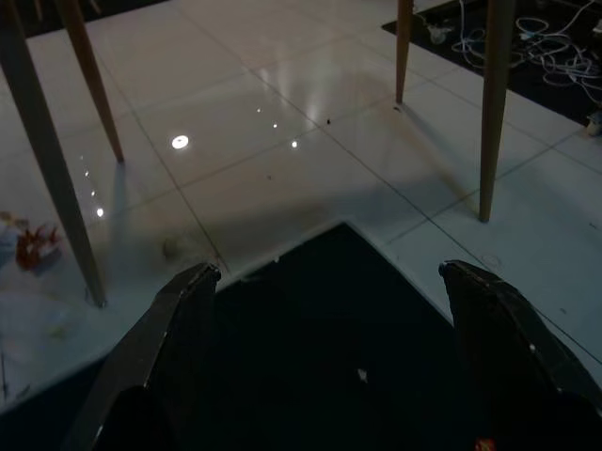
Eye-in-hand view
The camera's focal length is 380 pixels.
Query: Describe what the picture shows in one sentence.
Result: A dim view from a gripper with two dark fingers shows a shiny tiled floor with a dark mat, slender furniture legs, a reddish object on the left and tangled pale cables at the upper right.
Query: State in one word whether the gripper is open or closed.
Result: Open
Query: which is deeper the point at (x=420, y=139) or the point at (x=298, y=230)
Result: point at (x=420, y=139)
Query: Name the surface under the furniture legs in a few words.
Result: A glossy, pale tiled floor
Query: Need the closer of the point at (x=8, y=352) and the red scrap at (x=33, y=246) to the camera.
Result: point at (x=8, y=352)
